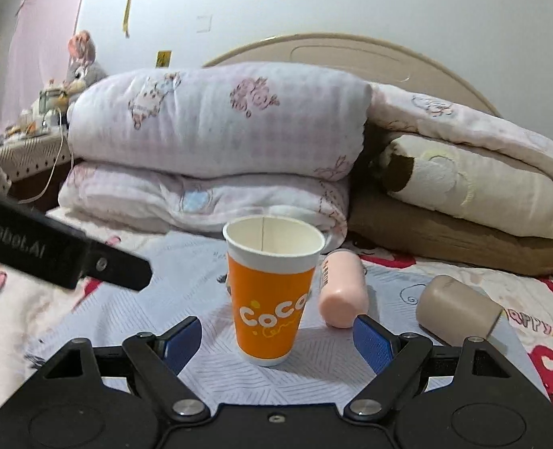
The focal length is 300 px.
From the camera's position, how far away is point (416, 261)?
0.576 metres

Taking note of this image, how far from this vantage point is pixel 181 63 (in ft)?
3.631

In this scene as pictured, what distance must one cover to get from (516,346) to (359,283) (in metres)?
0.272

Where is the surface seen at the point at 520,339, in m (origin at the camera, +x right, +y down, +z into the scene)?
(0.410, 0.179, 0.347)

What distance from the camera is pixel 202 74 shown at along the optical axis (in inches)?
20.11

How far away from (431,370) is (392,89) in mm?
623

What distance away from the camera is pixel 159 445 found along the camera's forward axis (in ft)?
0.136

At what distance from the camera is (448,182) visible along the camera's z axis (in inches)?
20.41

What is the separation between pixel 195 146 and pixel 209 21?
2.908 ft

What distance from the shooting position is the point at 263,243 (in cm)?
29.8

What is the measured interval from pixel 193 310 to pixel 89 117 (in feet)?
1.543

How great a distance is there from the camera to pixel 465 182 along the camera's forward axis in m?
0.512

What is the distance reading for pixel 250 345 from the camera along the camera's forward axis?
273 mm

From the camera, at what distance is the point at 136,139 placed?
51.0 cm

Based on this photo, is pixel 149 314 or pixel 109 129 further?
pixel 109 129

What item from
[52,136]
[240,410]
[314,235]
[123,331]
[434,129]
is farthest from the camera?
[52,136]

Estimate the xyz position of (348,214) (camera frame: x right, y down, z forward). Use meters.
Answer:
(0.148, -0.023, 0.610)

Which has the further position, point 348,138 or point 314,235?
point 348,138

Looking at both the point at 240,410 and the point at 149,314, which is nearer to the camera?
the point at 240,410

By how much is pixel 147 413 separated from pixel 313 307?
34.7 centimetres

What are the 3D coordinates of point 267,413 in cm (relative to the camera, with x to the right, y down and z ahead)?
(-0.2, 3.9, 5.3)

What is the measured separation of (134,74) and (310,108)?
433 millimetres

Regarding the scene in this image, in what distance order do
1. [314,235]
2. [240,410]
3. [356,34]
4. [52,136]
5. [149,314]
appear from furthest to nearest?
[52,136]
[356,34]
[149,314]
[314,235]
[240,410]
